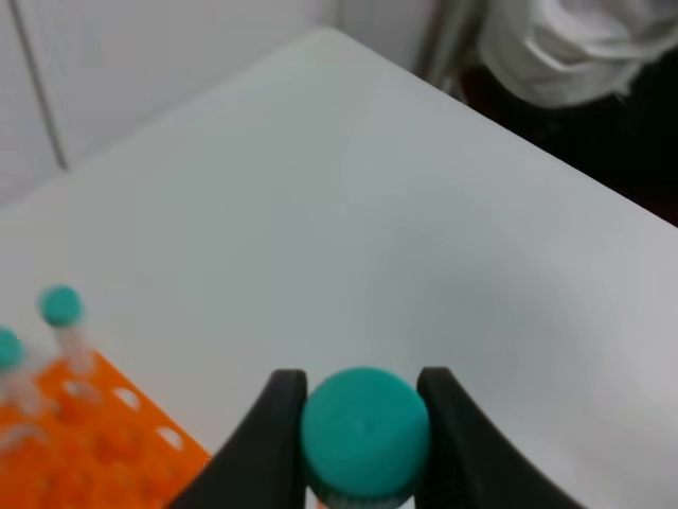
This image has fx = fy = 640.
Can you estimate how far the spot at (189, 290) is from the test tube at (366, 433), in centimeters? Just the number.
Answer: 38
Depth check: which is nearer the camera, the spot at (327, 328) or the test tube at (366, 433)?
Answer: test tube at (366, 433)
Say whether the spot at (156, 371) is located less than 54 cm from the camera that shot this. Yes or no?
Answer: Yes
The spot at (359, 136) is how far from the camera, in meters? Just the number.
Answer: 0.58
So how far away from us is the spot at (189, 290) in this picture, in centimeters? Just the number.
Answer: 45
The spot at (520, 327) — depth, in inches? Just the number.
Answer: 19
